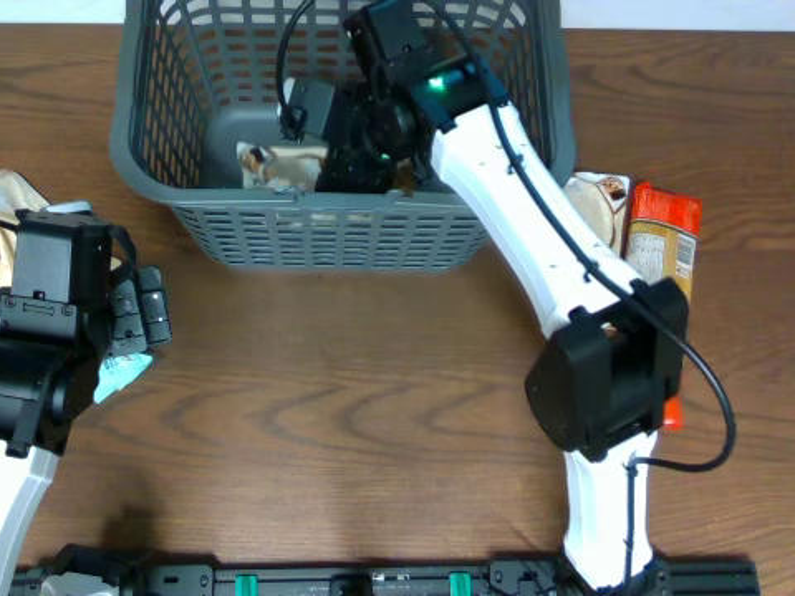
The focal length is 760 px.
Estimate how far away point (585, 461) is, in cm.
56.6
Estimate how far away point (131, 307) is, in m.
0.623
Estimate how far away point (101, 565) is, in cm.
68.3
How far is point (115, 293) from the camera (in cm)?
61.9
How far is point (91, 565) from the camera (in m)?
0.680
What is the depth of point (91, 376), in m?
0.498
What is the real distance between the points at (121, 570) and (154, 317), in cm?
23.3
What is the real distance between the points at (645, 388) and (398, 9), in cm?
35.6
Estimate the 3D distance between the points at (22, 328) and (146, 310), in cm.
15.9
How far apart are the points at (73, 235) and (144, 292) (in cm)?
16.6
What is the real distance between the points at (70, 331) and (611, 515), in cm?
44.2
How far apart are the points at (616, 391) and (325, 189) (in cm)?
34.6
